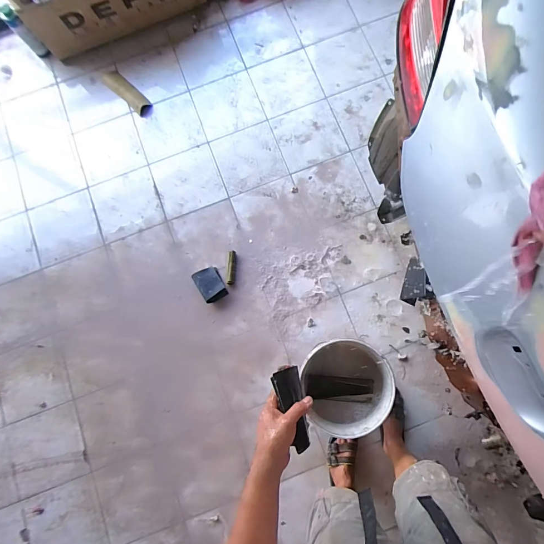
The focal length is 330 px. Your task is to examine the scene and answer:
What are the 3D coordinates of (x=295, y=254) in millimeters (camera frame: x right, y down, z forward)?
(113, -69, 1433)

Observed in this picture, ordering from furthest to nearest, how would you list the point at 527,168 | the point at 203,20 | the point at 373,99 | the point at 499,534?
the point at 203,20
the point at 373,99
the point at 499,534
the point at 527,168

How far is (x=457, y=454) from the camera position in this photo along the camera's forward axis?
115.4 centimetres

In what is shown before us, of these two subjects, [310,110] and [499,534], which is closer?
[499,534]

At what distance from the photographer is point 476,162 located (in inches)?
17.69

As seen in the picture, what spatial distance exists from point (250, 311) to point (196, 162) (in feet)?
2.455

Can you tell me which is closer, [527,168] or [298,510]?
[527,168]

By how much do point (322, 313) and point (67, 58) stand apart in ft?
5.897

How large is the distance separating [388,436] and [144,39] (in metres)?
2.159

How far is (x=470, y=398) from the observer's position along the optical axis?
2.829ft

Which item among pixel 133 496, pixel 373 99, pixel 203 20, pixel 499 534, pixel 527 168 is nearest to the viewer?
pixel 527 168

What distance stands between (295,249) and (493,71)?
41.56 inches

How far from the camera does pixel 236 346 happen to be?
1381 mm

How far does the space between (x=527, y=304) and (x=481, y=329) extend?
112mm

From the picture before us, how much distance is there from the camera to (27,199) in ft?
5.544

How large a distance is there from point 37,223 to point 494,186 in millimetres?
1855

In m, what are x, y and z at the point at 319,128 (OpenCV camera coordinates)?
(0.233, -0.660, 1.550)

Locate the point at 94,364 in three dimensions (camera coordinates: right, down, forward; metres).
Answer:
(-0.742, 0.402, 1.463)

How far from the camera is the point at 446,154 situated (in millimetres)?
503

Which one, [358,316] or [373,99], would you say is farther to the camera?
[373,99]

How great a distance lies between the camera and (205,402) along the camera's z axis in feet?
4.416

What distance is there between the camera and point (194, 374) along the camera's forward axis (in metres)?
1.380

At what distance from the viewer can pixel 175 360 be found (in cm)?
139.9
